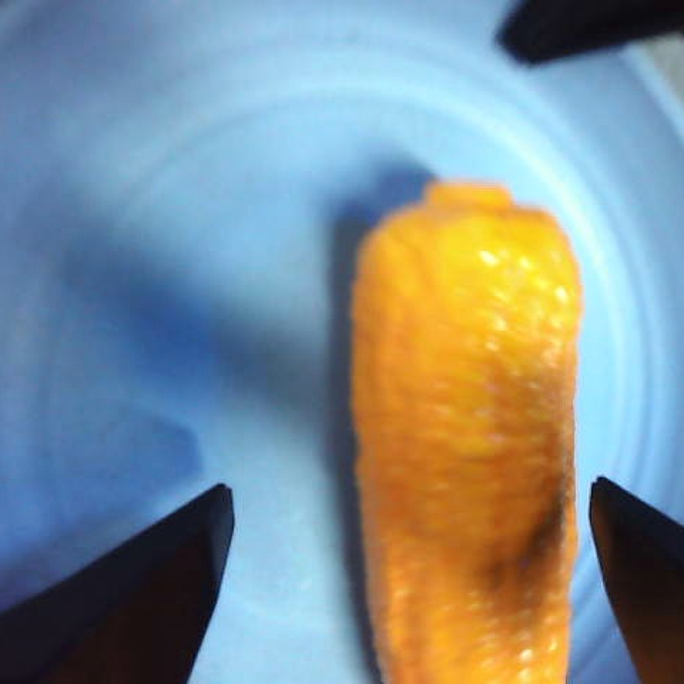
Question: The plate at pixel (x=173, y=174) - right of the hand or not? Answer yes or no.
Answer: No.

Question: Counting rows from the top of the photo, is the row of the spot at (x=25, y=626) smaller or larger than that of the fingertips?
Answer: The row number is larger for the spot at (x=25, y=626).

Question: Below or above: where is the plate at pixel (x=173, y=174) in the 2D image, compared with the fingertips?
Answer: The plate at pixel (x=173, y=174) appears above the fingertips in the 2D image.

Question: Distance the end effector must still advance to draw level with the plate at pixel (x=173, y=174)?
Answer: Estimated 5.1 centimeters.

